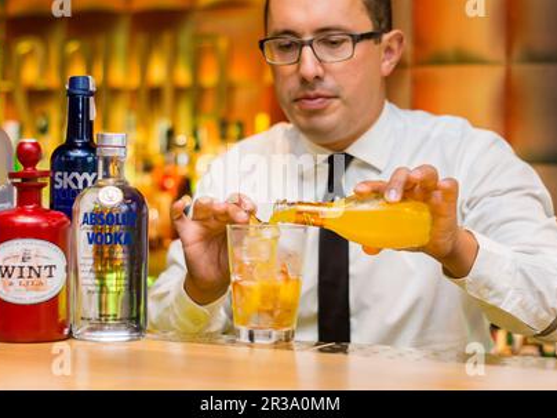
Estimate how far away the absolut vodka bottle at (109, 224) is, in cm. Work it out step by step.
Endpoints: (109, 133), (109, 341)
Physical size ~ 29.0 cm
Apparent size = 341 - 133 = 208 px
Focal length ~ 840 px
Depth = focal length * physical size / apparent size = 840 * 29.0 / 208 = 117.1 cm
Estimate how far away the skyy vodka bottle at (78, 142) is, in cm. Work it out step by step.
Endpoints: (70, 76), (70, 218)
Physical size ~ 21.0 cm
Apparent size = 218 - 76 = 142 px
Depth = focal length * physical size / apparent size = 840 * 21.0 / 142 = 124.2 cm
